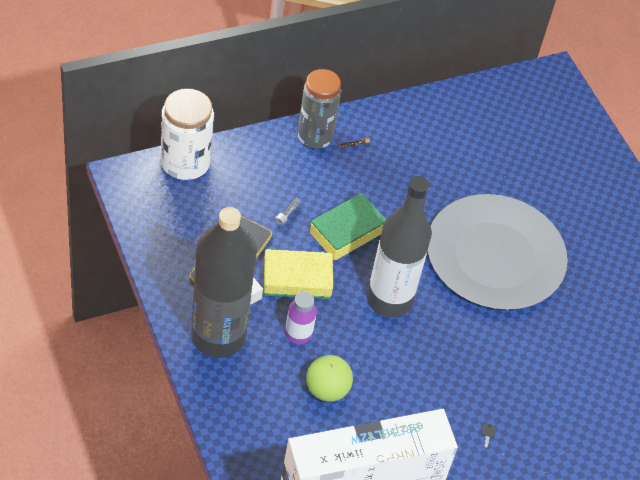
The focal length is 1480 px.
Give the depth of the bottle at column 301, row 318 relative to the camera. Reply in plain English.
230 centimetres.

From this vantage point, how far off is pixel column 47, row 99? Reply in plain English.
Somewhere near 342 centimetres.

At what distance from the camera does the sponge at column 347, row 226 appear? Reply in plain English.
Close to 247 centimetres.

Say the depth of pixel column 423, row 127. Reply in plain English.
Maybe 266 centimetres.

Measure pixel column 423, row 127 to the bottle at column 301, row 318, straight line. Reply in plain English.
Somewhere around 53 centimetres.

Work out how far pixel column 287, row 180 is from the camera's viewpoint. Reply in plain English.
Roughly 255 centimetres.

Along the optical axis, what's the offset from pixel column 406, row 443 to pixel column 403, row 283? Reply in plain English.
By about 37 centimetres.

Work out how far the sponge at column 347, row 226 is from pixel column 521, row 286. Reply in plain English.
They're about 31 centimetres apart.

